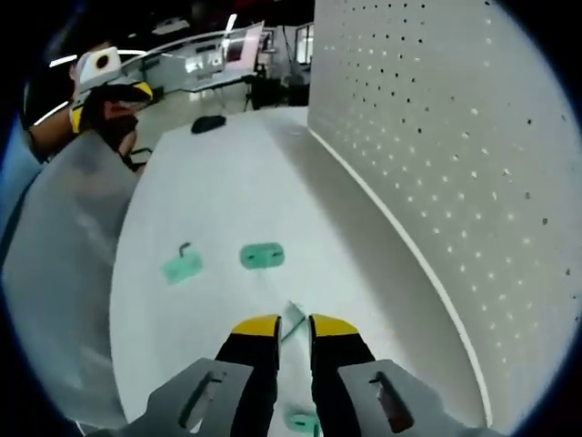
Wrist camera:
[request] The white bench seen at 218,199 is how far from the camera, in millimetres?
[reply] 254
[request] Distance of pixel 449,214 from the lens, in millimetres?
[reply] 147
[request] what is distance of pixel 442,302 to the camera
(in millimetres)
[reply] 160
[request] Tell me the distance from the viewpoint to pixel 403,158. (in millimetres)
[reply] 190
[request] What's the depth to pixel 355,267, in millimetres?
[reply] 195
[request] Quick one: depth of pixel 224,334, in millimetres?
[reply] 144
